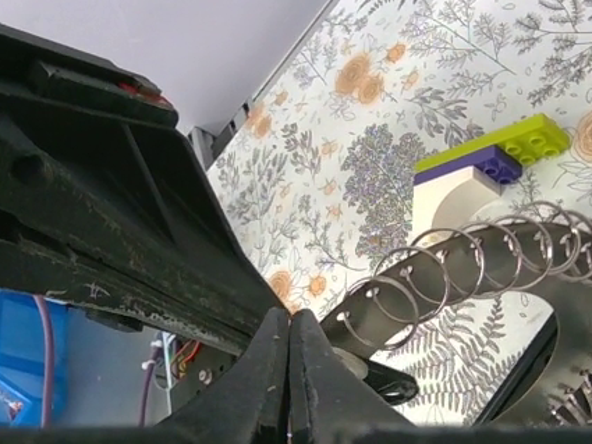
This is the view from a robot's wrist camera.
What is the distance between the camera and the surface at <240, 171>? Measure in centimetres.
69.2 centimetres
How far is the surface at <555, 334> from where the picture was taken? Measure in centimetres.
31.1 centimetres
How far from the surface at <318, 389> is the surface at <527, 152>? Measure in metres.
0.329 metres
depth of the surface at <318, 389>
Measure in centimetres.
9.0 centimetres
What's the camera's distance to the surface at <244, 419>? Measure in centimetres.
7.7 centimetres
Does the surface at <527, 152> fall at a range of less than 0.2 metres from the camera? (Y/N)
N
